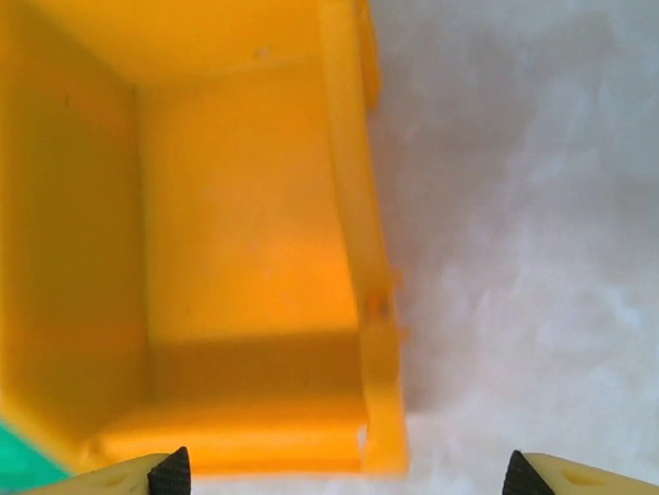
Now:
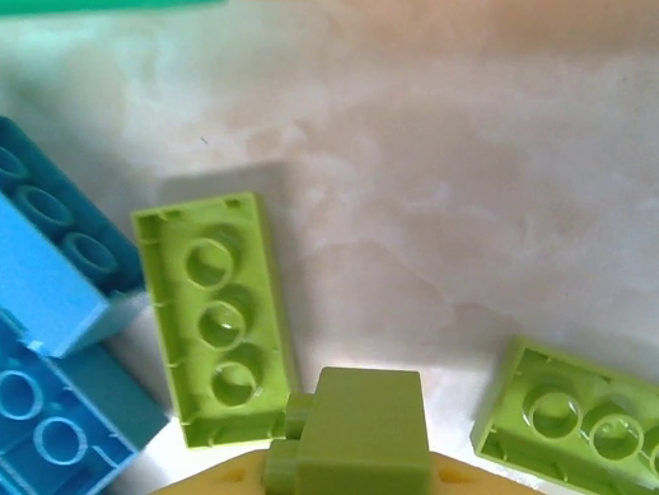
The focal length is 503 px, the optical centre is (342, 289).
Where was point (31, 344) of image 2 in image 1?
out of view
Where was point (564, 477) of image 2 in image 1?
out of view
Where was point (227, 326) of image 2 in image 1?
out of view
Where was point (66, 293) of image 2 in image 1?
out of view
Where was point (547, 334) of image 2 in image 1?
out of view
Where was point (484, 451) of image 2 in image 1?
out of view
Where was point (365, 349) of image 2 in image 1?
out of view
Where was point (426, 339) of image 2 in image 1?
out of view
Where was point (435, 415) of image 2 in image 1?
out of view
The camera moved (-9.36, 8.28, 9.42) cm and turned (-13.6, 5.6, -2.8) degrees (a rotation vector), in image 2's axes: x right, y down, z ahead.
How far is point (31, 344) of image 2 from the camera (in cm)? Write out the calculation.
In image 1: out of view, so can't triangulate
Estimated depth: about 11.6 cm
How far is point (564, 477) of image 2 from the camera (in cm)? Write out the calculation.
In image 1: out of view, so can't triangulate
Estimated depth: about 12.6 cm
